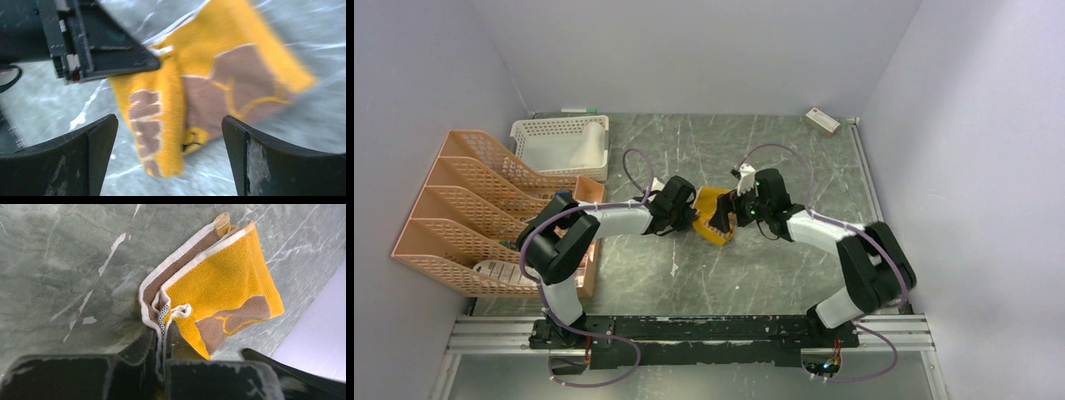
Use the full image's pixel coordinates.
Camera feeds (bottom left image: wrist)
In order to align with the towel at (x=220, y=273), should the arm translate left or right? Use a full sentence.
With the gripper as reference, the towel at (x=220, y=273) sits to the right.
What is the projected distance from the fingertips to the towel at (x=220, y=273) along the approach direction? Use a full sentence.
Along where the gripper points, the separation between its tips and the towel at (x=220, y=273) is 3.7 centimeters.
